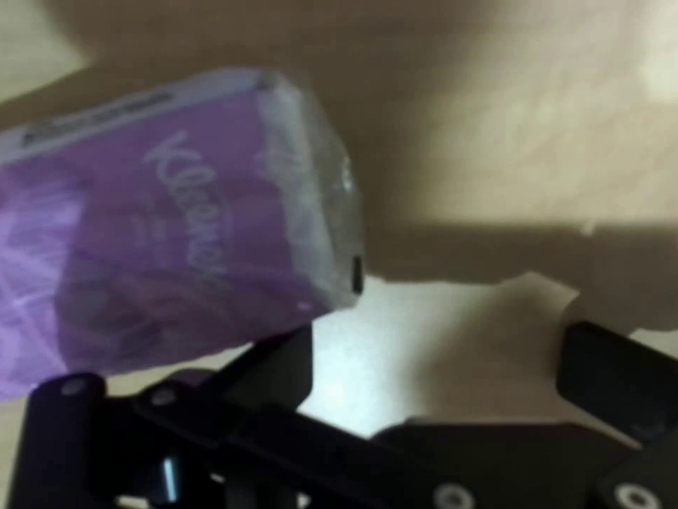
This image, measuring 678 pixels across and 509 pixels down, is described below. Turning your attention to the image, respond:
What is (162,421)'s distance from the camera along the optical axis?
0.095 meters

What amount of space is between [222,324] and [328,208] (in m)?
0.035

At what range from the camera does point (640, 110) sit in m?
0.116

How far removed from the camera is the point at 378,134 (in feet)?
0.382

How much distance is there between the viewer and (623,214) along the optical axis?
0.126m

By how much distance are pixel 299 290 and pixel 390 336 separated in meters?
0.038

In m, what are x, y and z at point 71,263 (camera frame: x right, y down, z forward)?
(-0.055, 0.002, 0.105)

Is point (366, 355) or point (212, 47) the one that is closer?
point (212, 47)

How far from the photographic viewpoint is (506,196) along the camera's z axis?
123mm

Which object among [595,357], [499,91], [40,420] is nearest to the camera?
[40,420]

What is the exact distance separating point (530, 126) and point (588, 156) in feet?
0.053

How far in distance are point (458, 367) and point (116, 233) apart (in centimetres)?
9.3

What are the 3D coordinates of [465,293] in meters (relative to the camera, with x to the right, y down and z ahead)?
(0.032, 0.010, 0.133)

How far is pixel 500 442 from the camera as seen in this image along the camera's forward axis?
92 mm

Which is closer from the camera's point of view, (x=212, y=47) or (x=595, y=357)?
(x=212, y=47)

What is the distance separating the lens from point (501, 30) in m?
0.109

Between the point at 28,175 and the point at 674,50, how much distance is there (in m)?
0.135

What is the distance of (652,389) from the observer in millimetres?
98

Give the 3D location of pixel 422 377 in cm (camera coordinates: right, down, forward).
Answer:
(2.3, 3.4, 14.2)

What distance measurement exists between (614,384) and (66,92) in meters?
0.147

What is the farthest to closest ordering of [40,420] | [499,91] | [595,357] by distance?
1. [595,357]
2. [499,91]
3. [40,420]

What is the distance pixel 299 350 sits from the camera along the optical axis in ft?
0.409

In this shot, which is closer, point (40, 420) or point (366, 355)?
point (40, 420)
